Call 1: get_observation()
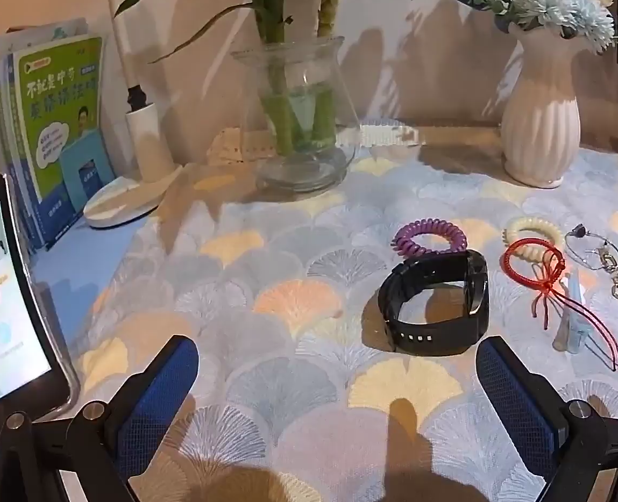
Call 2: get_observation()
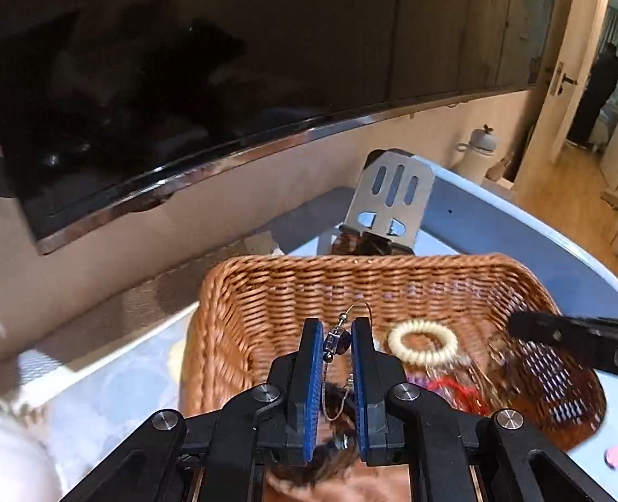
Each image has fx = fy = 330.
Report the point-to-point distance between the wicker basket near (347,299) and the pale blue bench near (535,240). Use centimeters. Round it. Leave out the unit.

22

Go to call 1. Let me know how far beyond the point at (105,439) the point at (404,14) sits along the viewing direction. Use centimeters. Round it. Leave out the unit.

27

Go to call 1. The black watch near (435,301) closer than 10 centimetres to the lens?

nope

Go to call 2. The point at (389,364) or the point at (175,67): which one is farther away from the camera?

point at (175,67)

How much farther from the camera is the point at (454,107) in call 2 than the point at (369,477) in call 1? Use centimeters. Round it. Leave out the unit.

46

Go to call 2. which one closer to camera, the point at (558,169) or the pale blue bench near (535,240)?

pale blue bench near (535,240)

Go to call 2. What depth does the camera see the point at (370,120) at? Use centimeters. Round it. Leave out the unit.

23

